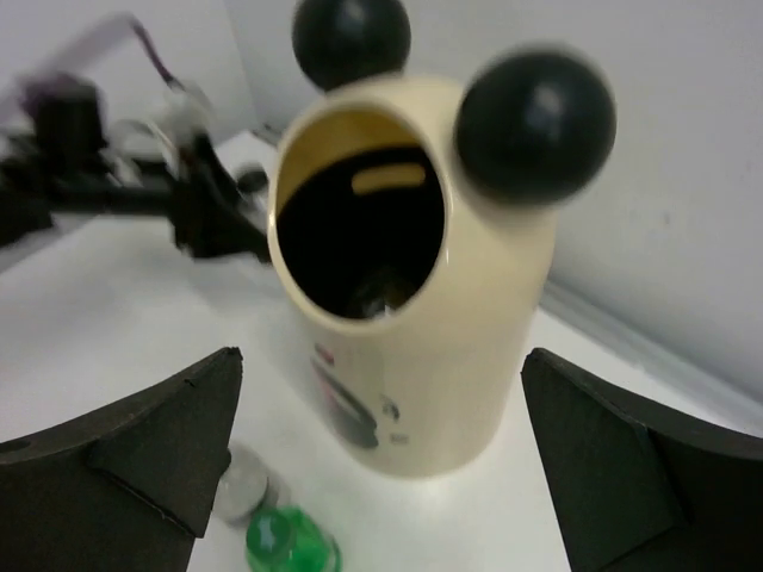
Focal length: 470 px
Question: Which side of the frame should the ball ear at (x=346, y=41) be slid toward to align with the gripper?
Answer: Right

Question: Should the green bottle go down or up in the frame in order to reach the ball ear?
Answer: Up

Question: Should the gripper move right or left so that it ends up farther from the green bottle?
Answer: Right

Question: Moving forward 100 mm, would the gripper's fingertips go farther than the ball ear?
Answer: No

